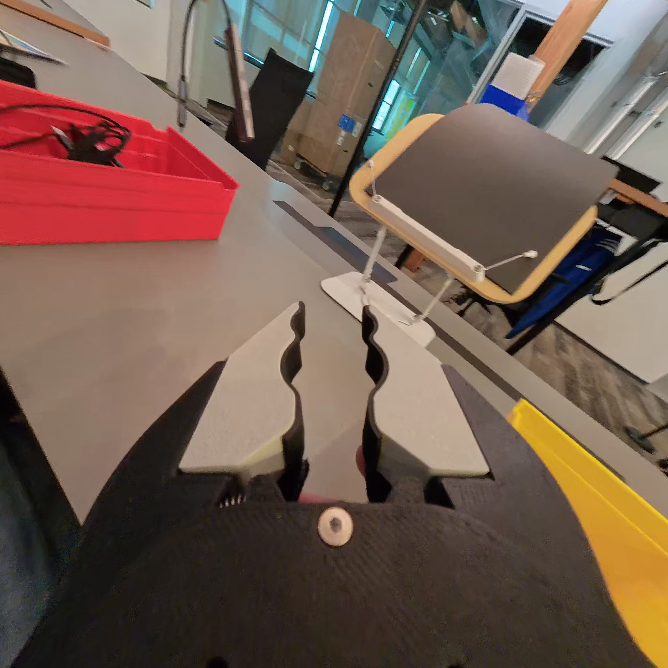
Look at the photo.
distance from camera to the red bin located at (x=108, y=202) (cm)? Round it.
34 cm
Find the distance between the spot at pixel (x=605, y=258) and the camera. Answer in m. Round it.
1.59 m
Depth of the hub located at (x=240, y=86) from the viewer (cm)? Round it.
32 cm
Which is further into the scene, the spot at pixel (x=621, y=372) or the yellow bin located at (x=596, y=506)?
the spot at pixel (x=621, y=372)
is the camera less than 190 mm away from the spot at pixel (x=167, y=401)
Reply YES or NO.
NO
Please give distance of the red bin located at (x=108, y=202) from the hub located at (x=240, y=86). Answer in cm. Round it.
21 cm
